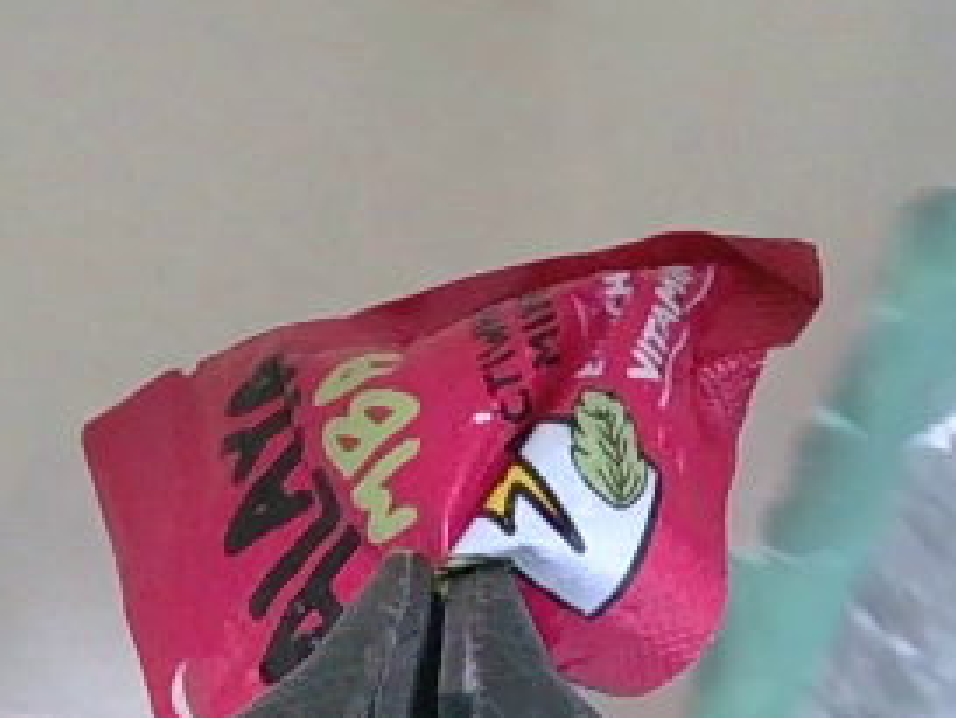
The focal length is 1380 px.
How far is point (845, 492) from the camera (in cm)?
33.4
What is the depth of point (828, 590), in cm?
32.0
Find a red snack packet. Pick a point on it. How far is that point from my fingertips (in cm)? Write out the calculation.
Where the fingertips would meet: pixel (474, 580), depth ≈ 14.9 cm
Red snack packet: pixel (425, 453), depth ≈ 15.1 cm
Ahead = object depth - fingertip depth = 15.1 - 14.9 = 0.2 cm
Right of the fingertips ≈ -0.5 cm
Down from the fingertips ≈ -1.4 cm
Total distance = sqrt(ahead^2 + right^2 + down^2) = sqrt(0.2^2 + (-0.5)^2 + (-1.4)^2) = 1.5 cm
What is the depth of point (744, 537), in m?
0.319
